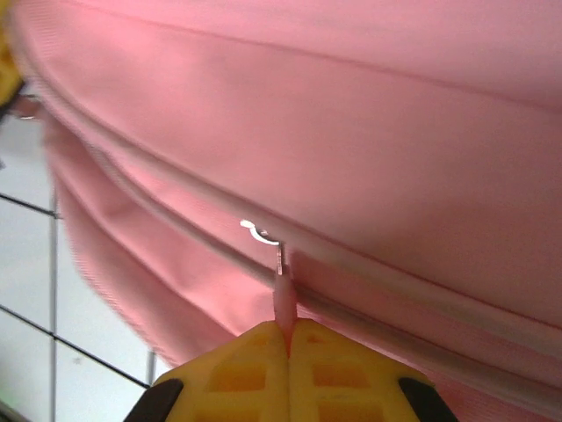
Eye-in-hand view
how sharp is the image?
a bit soft and blurry overall
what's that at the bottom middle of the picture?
it's a pair of yellow gripper fingers, closed together.
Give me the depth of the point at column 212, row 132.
The camera is 4.2 inches from the point at column 212, row 132.
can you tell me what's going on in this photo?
a yellow gripper is holding the end of a small hook-like piece in front of a hanging pink cloth, with a white surface crossed by dark lines off to the left.
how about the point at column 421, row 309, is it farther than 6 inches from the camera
No.
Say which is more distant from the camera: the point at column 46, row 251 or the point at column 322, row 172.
It would be the point at column 46, row 251.
